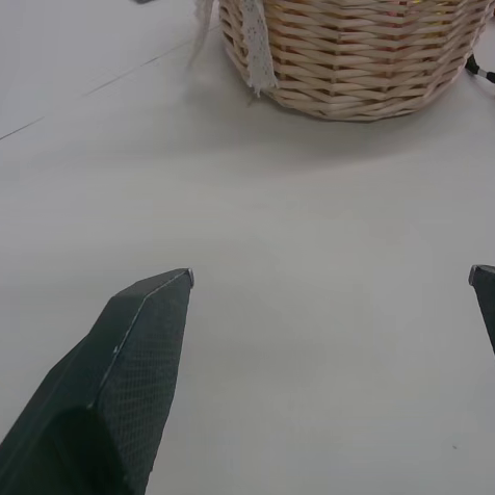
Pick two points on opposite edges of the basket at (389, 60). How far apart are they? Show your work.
Physical size ~ 12.8 cm
Endpoints: (272, 60), (465, 60)
Size in the image = 465 - 272 = 193 px
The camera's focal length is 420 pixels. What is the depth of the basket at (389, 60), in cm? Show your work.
Distance = focal length * physical size / size in the image = 420 * 12.8 / 193 = 27.9 cm
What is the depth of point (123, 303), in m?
0.073
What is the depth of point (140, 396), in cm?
6.8
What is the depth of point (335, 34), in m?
0.251
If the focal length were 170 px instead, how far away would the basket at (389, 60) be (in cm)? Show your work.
Distance = focal length * physical size / size in the image = 170 * 12.8 / 193 = 11.3 cm
